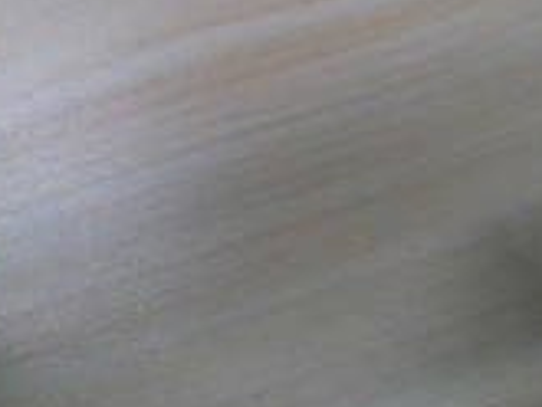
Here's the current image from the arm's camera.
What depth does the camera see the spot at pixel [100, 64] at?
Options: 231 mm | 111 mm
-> 111 mm
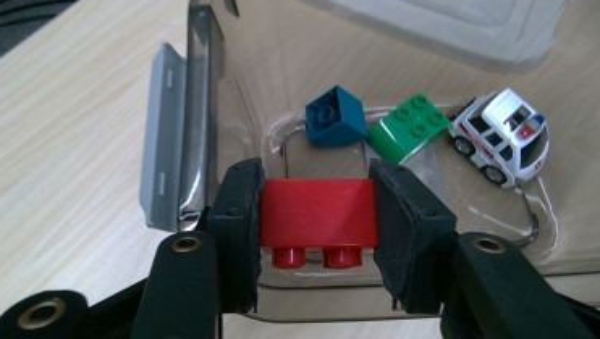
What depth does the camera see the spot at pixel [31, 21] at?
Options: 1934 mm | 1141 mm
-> 1141 mm
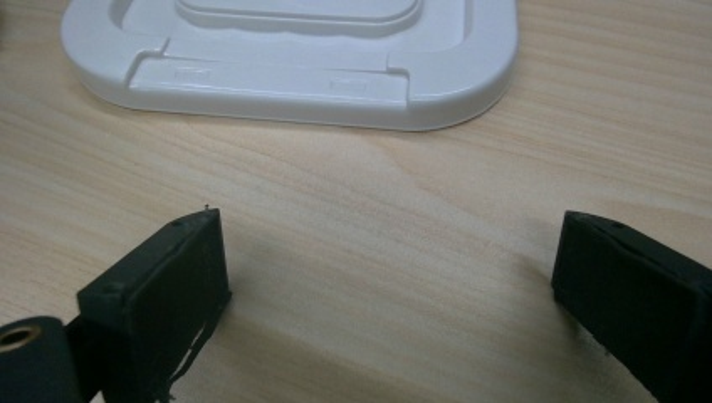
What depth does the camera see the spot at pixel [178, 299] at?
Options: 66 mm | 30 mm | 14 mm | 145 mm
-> 66 mm
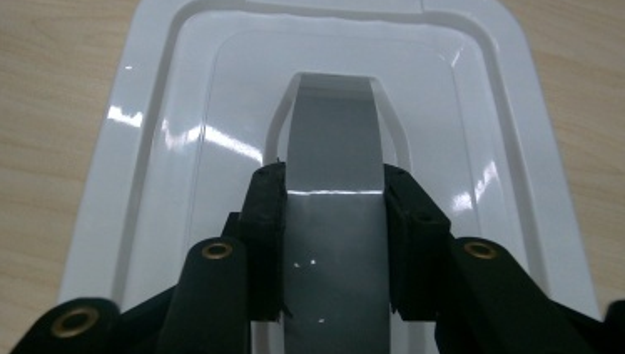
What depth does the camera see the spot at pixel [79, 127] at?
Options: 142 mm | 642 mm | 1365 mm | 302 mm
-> 142 mm
